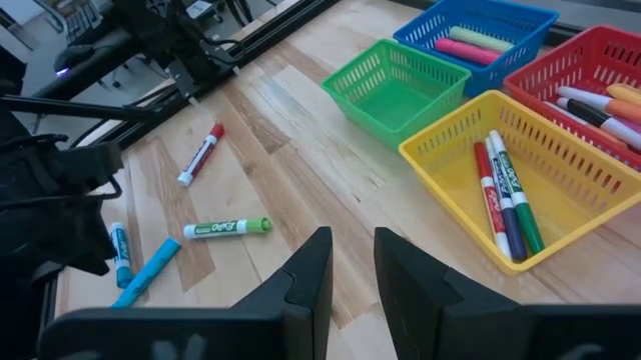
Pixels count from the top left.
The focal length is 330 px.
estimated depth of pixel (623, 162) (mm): 251
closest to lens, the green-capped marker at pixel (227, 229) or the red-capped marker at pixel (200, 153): green-capped marker
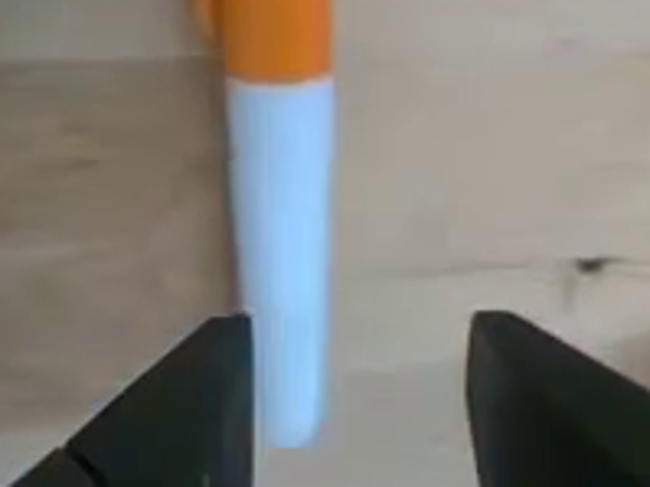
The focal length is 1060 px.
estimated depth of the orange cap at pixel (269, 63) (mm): 115
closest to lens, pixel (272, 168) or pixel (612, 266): pixel (272, 168)
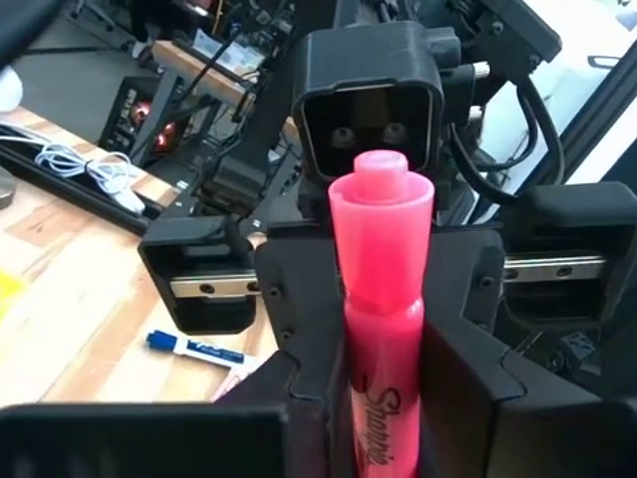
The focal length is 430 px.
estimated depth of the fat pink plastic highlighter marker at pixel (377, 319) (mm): 83
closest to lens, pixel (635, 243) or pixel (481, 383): pixel (481, 383)
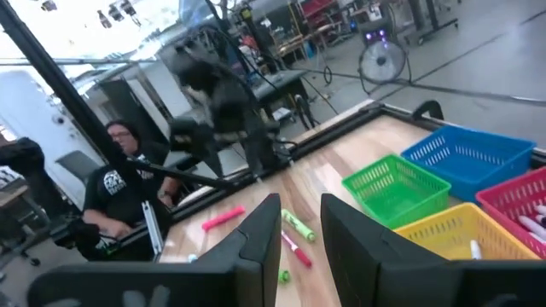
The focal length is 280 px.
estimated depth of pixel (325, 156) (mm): 762
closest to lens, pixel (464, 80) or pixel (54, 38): pixel (464, 80)
